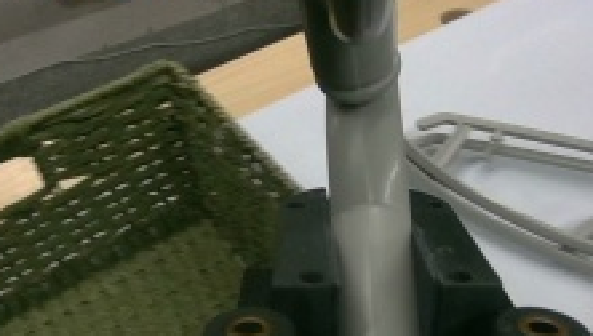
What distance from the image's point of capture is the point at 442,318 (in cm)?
7.8

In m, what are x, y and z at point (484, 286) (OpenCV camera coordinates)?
(0.026, 0.016, 0.078)

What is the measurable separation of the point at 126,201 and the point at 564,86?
382 mm

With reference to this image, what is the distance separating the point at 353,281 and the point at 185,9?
1.810 meters

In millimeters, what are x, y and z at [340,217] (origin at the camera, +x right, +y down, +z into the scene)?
(8, 9, 100)

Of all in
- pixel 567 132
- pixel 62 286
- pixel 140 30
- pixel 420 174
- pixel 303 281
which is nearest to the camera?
pixel 303 281

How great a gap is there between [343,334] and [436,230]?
2.3cm

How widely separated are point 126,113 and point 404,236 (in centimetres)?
26.8

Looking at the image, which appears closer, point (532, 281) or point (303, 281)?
point (303, 281)

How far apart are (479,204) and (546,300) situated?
7.5cm

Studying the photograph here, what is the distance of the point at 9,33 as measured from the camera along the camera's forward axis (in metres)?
1.721

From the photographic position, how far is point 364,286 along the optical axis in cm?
8.9

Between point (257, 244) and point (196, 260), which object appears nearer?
point (257, 244)

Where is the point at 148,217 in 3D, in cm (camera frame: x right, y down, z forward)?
(-9.8, 3.3, 38.6)

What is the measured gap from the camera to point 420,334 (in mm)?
85

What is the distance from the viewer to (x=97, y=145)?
33.5 cm

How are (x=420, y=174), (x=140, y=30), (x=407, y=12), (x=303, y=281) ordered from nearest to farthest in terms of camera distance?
(x=303, y=281) → (x=420, y=174) → (x=407, y=12) → (x=140, y=30)

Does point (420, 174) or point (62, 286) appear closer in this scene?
point (62, 286)

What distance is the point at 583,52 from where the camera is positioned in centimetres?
54.0

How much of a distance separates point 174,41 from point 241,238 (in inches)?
55.72

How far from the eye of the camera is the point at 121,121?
0.335 m

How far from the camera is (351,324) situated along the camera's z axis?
0.282 ft

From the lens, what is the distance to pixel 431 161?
40.7cm
